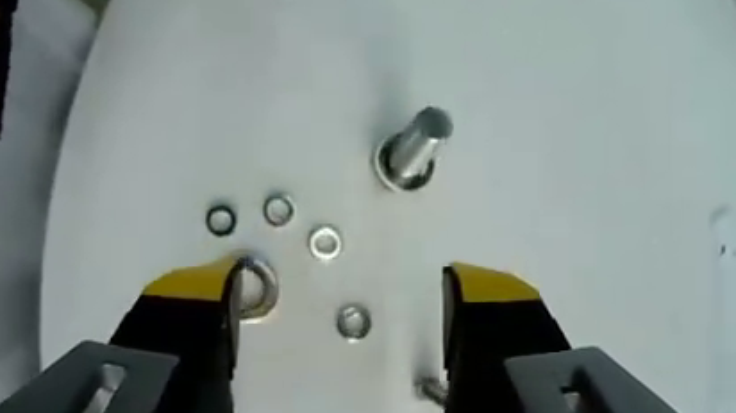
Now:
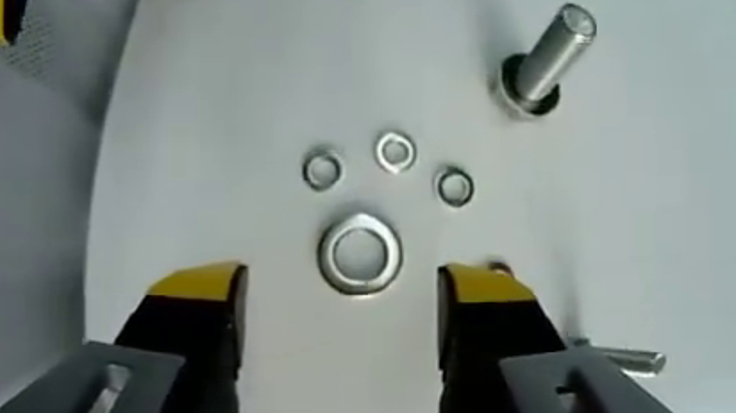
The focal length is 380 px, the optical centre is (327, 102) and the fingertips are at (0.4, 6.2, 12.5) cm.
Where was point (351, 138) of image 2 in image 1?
[244, 196]
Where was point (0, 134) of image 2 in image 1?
out of view
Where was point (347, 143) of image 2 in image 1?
[241, 200]
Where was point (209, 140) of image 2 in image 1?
[138, 185]
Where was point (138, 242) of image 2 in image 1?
[84, 263]
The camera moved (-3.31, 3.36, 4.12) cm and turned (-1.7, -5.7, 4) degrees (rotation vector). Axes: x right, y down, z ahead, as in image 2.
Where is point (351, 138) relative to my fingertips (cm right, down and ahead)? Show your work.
Same point in image 1: (244, 196)
Lens distortion: small
Without the rotation = (244, 196) rotated by (1.7, 5.7, -4) degrees = (289, 187)
Parallax in x = 289 - 351 = -62 px
Pixels from centre = 289 - 327 = -38 px
Depth = (focal length · move right - pixels from centre · move ahead) / parallax = (380 · (-3.31) - (-38) · 4.12) / (-62) = (-1257.8 - (-156.56)) / (-62) = -1101.24 / (-62) = 17.8 cm
Right of the camera = (x - centre x) · depth / focal length = (351 - 327) · 17.8 / 380 = 1.1 cm
Down from the camera = (y - centre y) · depth / focal length = (138 - 102) · 17.8 / 380 = 1.7 cm
Offset = (right, down, depth) - fingertips = (1.1, 1.7, 17.8) - (0.4, 6.2, 12.5) = (0.7, -4.5, 5.3) cm
Between the fingers? no
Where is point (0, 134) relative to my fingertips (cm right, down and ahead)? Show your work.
Same point in image 1: out of view, so can't triangulate
Depth ≈ 14.7 cm
Right of the camera ≈ -17.5 cm
Down from the camera ≈ 1.7 cm
Offset = (right, down, depth) - fingertips = (-17.5, 1.7, 14.7) - (0.4, 6.2, 12.5) = (-17.9, -4.5, 2.2) cm
Between the fingers? no
